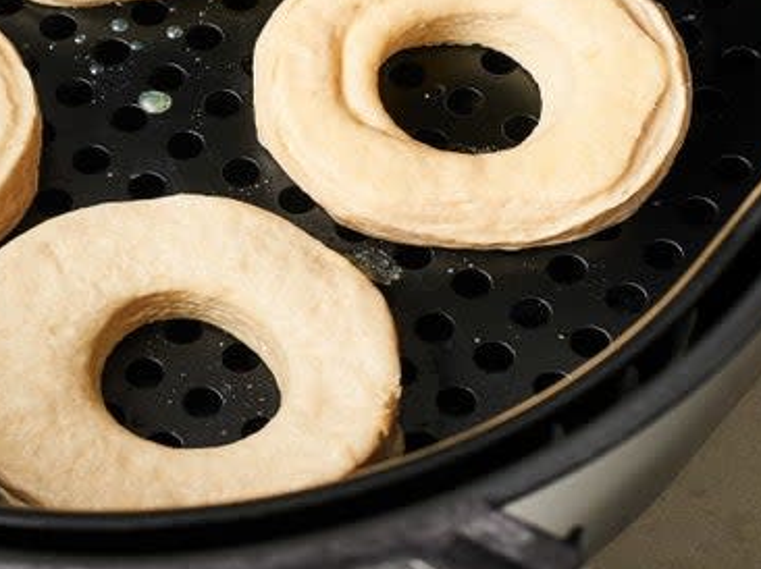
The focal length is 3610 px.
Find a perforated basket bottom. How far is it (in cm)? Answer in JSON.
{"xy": [200, 102], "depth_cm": 65.5}
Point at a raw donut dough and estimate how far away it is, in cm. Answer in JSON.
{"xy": [136, 287], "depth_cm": 61.7}
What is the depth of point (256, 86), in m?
0.648
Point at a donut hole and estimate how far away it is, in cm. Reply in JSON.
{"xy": [188, 385], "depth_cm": 62.0}
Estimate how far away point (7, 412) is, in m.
0.600
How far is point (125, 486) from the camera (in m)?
0.587
